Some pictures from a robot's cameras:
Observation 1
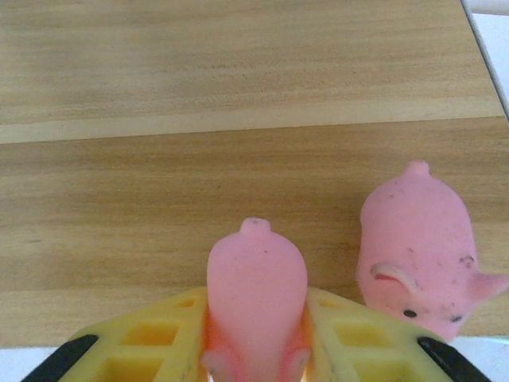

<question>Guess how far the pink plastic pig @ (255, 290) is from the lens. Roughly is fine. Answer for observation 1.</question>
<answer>~0.08 metres</answer>
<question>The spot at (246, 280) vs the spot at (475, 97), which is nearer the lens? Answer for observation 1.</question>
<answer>The spot at (246, 280)</answer>
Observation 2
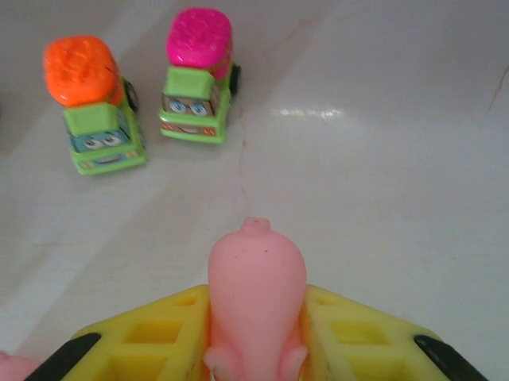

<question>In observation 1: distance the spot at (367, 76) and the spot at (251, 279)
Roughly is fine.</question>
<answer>~0.11 metres</answer>
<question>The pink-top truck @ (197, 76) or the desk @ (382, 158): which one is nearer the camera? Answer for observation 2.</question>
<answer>The pink-top truck</answer>
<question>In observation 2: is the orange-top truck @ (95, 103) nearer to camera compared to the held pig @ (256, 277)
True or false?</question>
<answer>False</answer>
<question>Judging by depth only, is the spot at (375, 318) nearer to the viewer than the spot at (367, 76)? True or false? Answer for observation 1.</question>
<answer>True</answer>
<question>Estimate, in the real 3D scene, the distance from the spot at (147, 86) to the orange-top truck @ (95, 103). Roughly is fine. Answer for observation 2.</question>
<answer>~0.04 metres</answer>
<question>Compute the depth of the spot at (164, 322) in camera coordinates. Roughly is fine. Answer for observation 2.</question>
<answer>~0.07 metres</answer>
